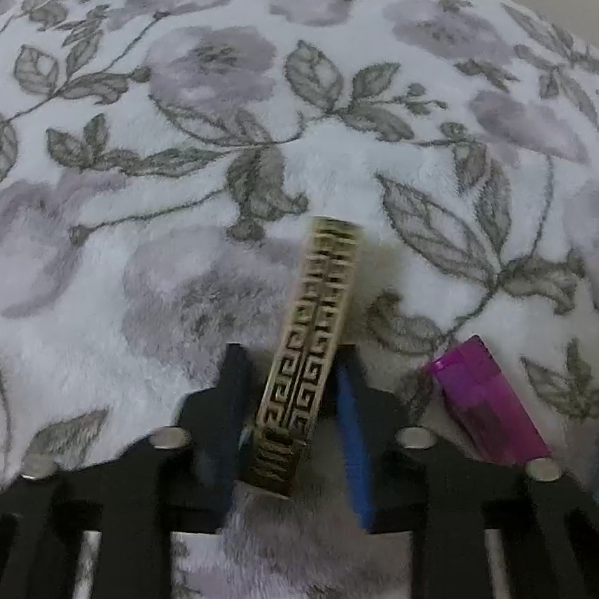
Input: Estimate the gold lighter seen at (307, 363)'s real width, not how big it looks in the image. Reply in plain English.
Output: Maybe 15 mm.
Input: Which is closest to the camera between the flowered blanket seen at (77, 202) and the purple lighter seen at (487, 410)? Reply in plain English.
Output: The purple lighter, I think.
Input: What's the depth to the gold lighter seen at (307, 363)? Reply in plain English.
Output: 107 mm, roughly.
